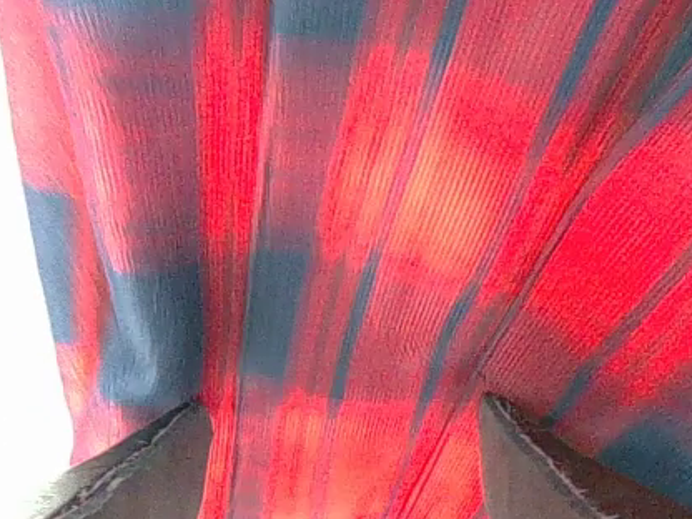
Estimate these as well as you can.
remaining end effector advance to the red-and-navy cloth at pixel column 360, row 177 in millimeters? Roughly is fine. Approximately 14 mm.
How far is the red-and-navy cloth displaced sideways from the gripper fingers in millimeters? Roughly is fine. It's 4 mm right.
